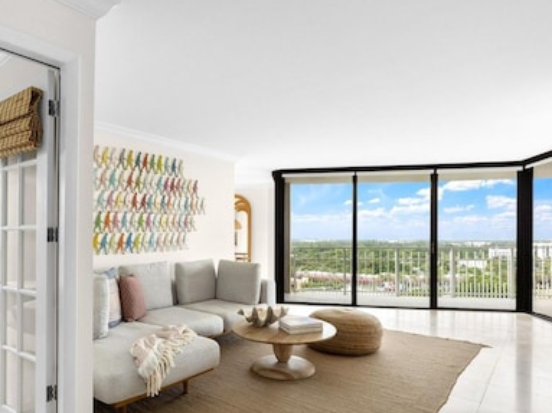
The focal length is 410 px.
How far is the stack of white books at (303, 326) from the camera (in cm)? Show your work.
Endpoints: (278, 325), (323, 325)
Actual size ≈ 37.5 cm
Apparent size = 323 - 278 = 45 px
Depth = focal length × actual size / apparent size = 410 × 37.5 / 45 = 341.7 cm
